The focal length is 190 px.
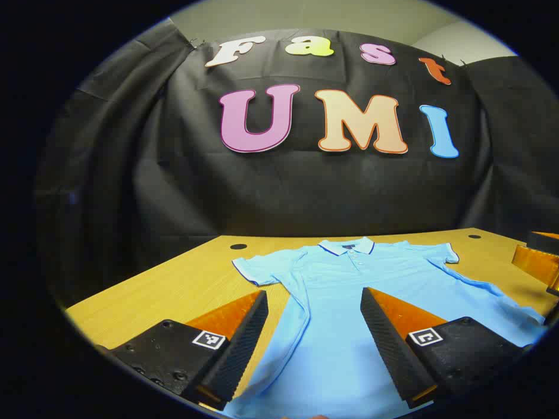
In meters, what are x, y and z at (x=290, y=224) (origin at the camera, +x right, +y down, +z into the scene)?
(0.039, 0.061, 0.672)

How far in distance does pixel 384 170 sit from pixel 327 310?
56.9 cm

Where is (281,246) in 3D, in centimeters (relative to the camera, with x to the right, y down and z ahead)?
(0.4, 12.9, 57.5)

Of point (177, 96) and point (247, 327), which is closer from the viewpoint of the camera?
point (247, 327)

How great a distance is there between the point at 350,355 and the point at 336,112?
74.8 cm

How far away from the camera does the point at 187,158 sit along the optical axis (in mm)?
678

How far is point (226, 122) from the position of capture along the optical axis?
652mm

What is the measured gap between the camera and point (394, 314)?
0.253 ft

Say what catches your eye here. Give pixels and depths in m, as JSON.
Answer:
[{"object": "shirt", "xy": [360, 280], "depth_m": 0.293}, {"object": "wooden worktop", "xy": [181, 280], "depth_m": 0.333}]

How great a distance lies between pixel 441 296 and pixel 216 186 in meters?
0.74

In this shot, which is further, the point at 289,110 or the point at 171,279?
the point at 289,110

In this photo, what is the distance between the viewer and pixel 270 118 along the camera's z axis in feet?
2.06

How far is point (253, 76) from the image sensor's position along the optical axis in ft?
2.07

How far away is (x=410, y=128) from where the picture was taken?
0.54 meters

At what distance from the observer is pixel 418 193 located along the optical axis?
0.56m

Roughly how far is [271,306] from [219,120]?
72.6cm

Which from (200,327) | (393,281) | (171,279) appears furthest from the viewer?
(171,279)

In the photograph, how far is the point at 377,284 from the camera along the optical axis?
10.51 inches
